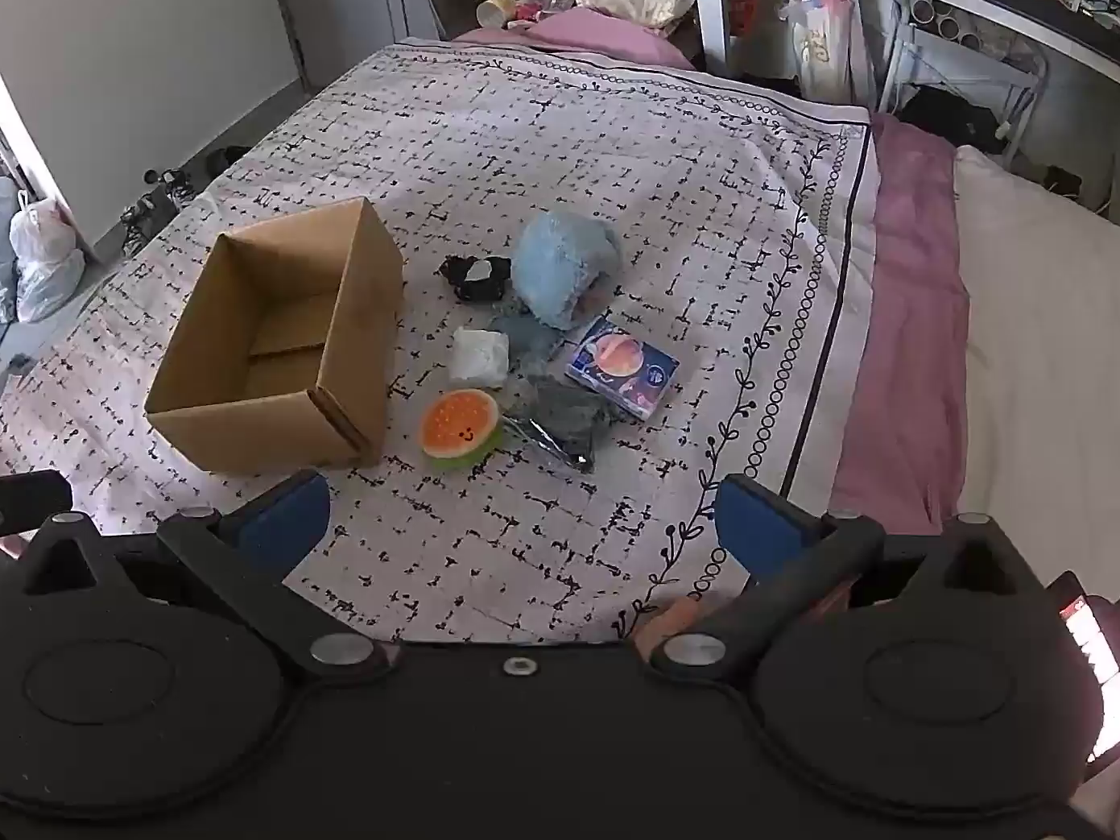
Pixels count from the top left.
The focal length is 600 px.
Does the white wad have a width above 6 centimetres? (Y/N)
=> N.
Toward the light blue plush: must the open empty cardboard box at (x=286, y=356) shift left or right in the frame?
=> right
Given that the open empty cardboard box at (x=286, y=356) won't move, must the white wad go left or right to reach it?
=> left
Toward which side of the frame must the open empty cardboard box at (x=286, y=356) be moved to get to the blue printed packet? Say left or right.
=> right
